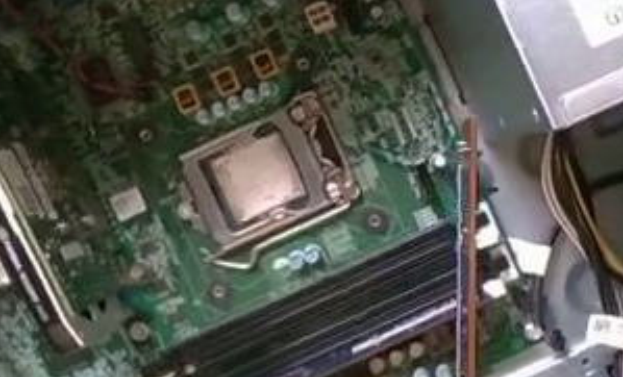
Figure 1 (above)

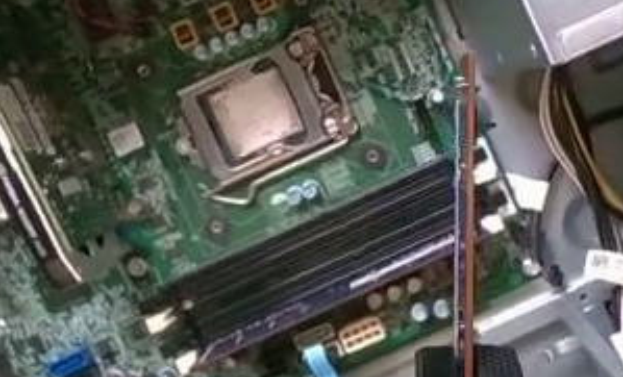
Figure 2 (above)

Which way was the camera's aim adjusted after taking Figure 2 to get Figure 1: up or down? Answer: Up
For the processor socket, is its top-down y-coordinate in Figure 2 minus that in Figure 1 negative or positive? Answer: Negative
